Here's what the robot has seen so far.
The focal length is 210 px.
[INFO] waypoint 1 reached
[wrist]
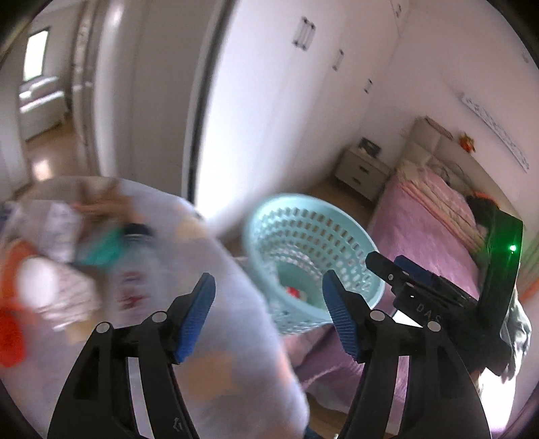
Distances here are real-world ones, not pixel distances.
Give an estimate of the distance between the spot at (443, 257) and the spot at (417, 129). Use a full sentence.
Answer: Between the spot at (443, 257) and the spot at (417, 129), the distance is 136.1 cm.
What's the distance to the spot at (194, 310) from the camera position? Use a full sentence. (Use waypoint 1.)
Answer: The spot at (194, 310) has a depth from the camera of 8.1 cm.
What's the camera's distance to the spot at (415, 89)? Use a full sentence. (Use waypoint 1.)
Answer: Relative to the camera, the spot at (415, 89) sits at a depth of 134.2 cm.
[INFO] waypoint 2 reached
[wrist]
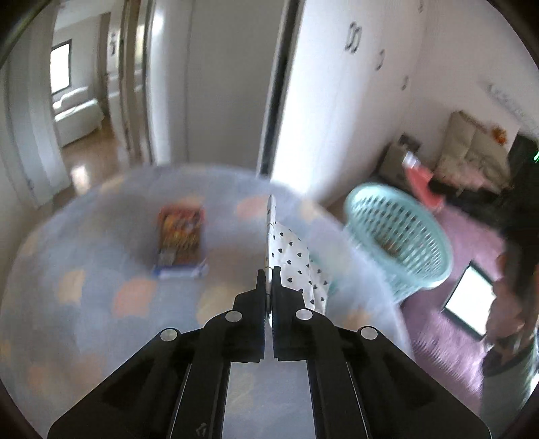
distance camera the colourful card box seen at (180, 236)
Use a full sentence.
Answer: The colourful card box seen at (180, 236) sits 20.7 cm from the camera.
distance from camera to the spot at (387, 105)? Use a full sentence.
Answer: The estimated depth of the spot at (387, 105) from the camera is 119.1 cm.
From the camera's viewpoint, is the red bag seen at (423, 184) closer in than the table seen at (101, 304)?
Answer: No
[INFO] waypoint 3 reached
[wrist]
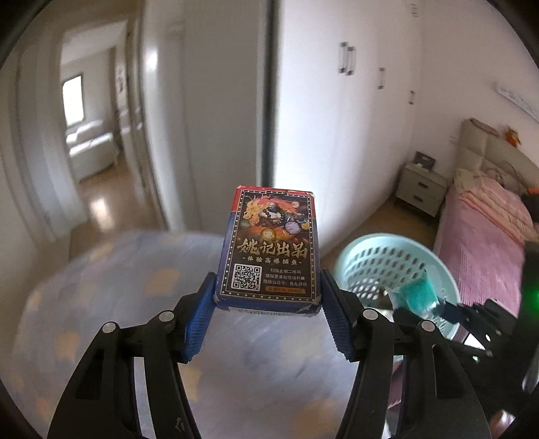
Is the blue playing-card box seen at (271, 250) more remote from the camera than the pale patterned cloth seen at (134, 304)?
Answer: No
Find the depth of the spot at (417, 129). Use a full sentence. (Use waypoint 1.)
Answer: From where the picture was taken, the spot at (417, 129) is about 147.8 cm away.
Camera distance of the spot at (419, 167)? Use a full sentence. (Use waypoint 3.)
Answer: The distance between the camera and the spot at (419, 167) comes out to 166.2 cm.
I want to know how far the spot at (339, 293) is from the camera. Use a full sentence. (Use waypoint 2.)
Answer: The spot at (339, 293) lies at roughly 21.5 cm from the camera.
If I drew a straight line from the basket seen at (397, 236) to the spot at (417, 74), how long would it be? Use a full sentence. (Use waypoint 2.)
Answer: In the real scene, the basket seen at (397, 236) and the spot at (417, 74) are separated by 211.2 cm, point to point.
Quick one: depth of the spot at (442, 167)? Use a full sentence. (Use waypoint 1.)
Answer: From the look of it, the spot at (442, 167) is 140.5 cm from the camera.
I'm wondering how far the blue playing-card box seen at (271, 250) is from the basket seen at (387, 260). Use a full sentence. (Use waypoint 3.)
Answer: The distance separating the basket seen at (387, 260) and the blue playing-card box seen at (271, 250) is roughly 39.9 cm.
